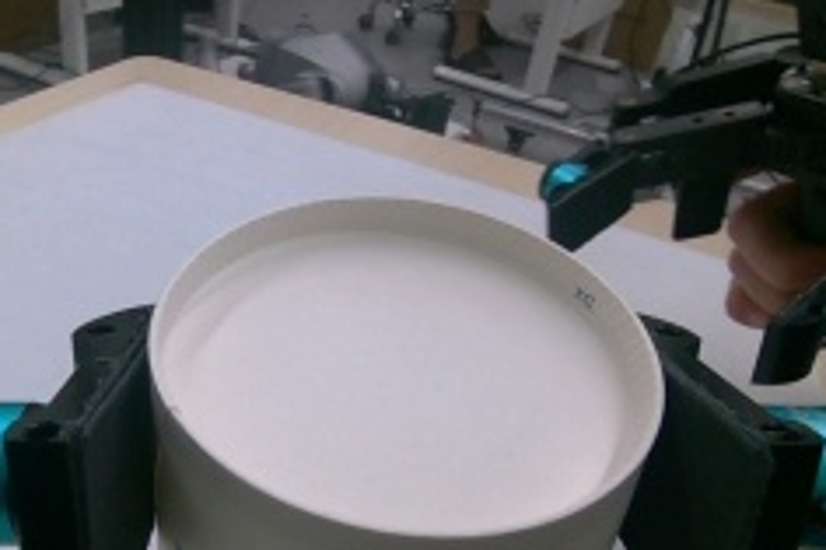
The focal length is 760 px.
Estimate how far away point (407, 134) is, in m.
0.626
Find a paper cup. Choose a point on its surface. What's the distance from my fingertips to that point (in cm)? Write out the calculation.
Where the fingertips would meet: at (373, 404), depth: about 11.4 cm
Paper cup: at (407, 383), depth: about 8.6 cm
Forward = object depth - fingertip depth = 8.6 - 11.4 = -2.8 cm
Right of the fingertips: about 0.2 cm
Down from the fingertips: about -0.4 cm
Straight-line distance = sqrt(forward^2 + right^2 + down^2) = sqrt((-2.8)^2 + 0.2^2 + (-0.4)^2) = 2.8 cm
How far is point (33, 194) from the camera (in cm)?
44.2
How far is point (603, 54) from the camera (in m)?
3.057
